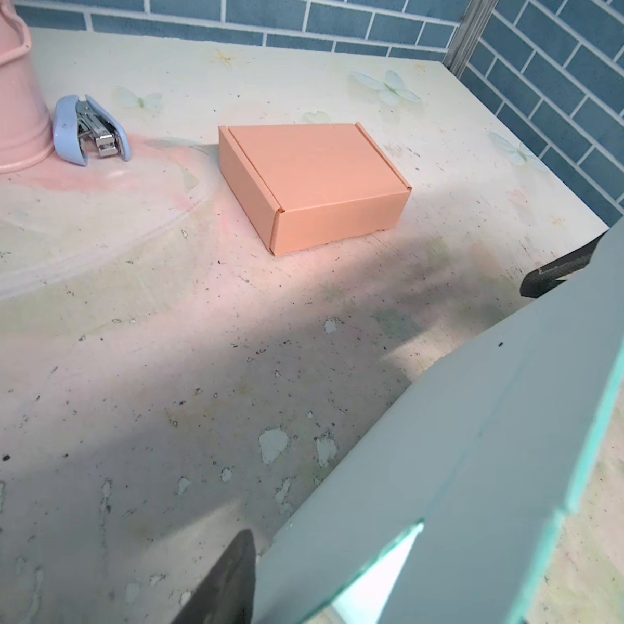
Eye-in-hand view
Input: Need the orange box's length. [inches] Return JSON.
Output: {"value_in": 6.7}
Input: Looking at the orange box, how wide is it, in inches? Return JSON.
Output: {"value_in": 4.8}
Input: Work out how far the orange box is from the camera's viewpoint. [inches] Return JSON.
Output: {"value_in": 11.8}
